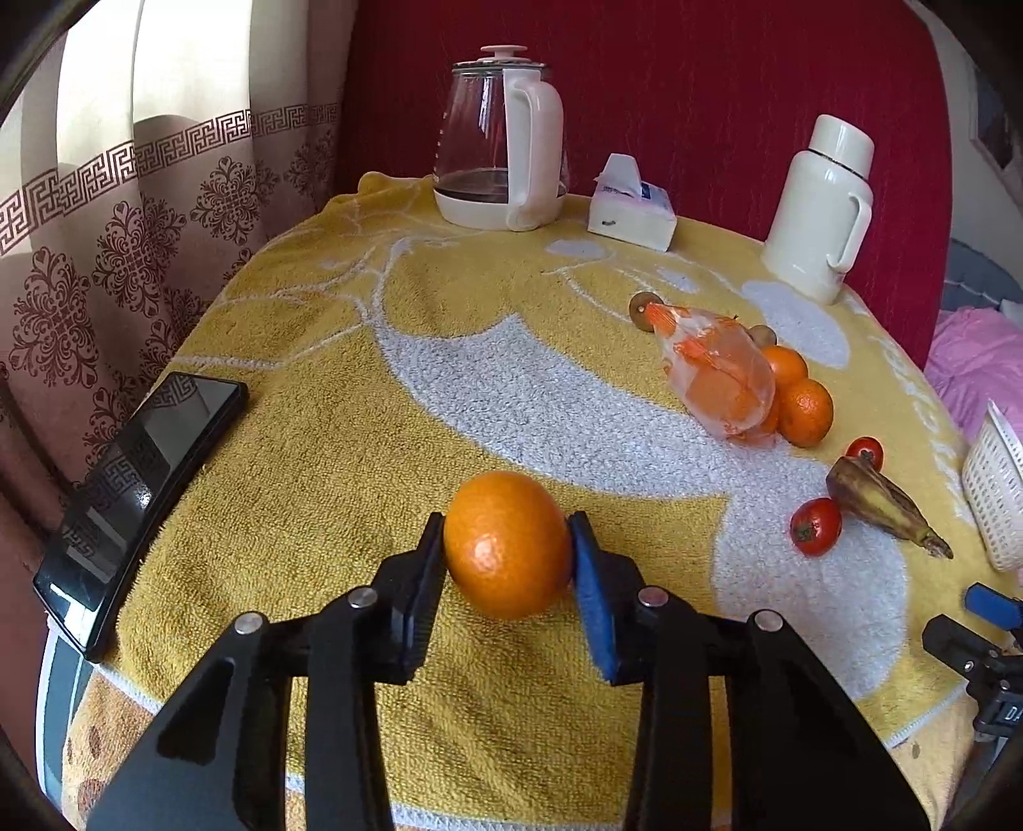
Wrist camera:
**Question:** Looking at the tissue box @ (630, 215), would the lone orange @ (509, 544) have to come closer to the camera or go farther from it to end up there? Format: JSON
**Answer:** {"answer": "farther"}

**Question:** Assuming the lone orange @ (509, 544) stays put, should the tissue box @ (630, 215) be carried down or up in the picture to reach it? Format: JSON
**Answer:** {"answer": "down"}

